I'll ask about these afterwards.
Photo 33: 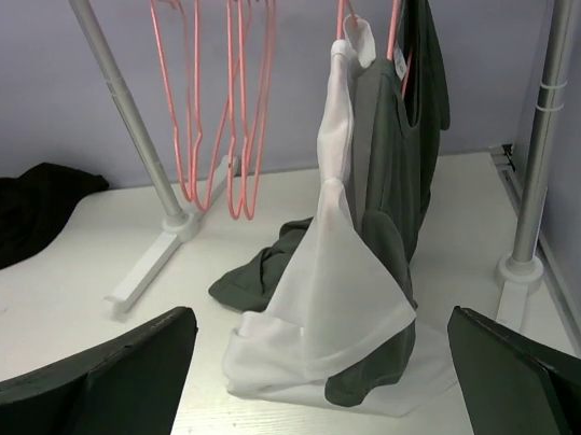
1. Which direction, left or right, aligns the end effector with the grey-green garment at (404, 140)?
To center on the grey-green garment at (404, 140), the arm must translate right.
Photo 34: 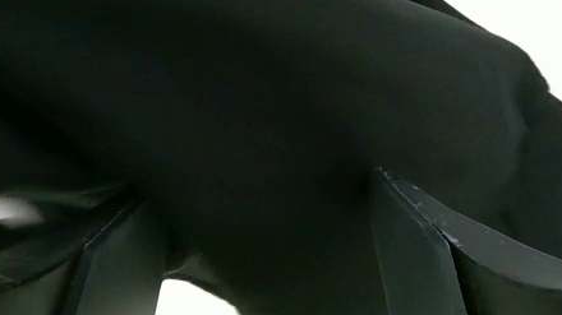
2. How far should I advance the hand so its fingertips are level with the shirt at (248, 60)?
The approach-axis offset between the TCP and the shirt at (248, 60) is 0.3 inches.
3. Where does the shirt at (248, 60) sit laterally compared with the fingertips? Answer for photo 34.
With respect to the gripper tips, the lateral displacement of the shirt at (248, 60) is 0.2 inches left.
